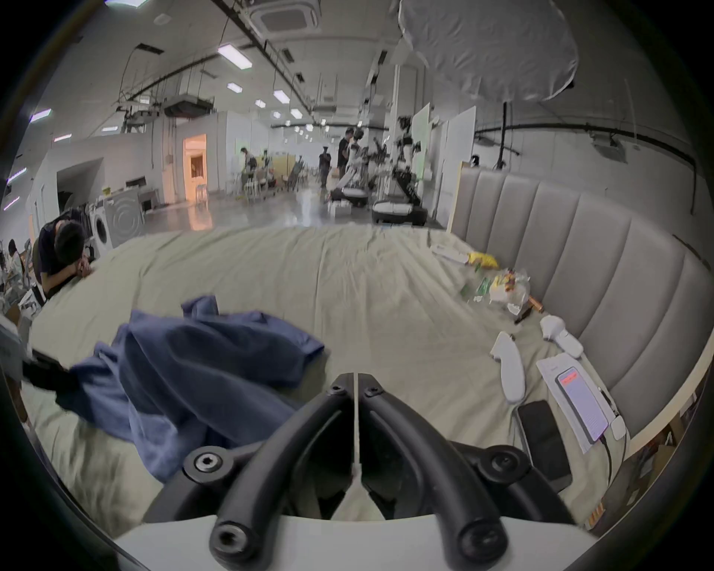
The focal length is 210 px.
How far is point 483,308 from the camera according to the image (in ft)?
1.429

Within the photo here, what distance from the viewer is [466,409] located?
0.234 meters

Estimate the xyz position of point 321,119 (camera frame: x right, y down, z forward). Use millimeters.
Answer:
(-1220, -5616, 5608)

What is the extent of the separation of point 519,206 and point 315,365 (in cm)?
71.6

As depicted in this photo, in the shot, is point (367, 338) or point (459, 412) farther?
point (367, 338)

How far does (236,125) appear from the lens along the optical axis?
15.658 feet

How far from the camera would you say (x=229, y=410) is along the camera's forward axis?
0.160 meters

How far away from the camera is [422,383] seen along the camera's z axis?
0.275 meters

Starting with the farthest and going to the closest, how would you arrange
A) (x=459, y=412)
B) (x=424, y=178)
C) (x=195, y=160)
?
(x=195, y=160)
(x=424, y=178)
(x=459, y=412)

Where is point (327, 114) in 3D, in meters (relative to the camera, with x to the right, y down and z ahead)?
(-1.015, -5.758, 5.520)

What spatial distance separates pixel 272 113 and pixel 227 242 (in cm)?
760.9

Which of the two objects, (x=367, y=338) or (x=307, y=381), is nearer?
(x=307, y=381)

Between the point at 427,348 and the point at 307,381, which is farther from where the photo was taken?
the point at 427,348

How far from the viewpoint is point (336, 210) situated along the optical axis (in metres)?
3.193

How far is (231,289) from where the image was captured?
0.438m

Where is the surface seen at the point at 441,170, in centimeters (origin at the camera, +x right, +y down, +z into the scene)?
(134.4, -185.3, 288.7)

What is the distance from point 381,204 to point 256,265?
91.88 inches

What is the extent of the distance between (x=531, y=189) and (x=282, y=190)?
6.502 metres

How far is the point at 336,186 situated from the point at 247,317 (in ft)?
12.957

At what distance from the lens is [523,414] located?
204mm

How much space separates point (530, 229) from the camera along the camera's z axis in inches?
18.75

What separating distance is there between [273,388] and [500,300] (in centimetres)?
51.2

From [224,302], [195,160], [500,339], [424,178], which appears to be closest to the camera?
[500,339]
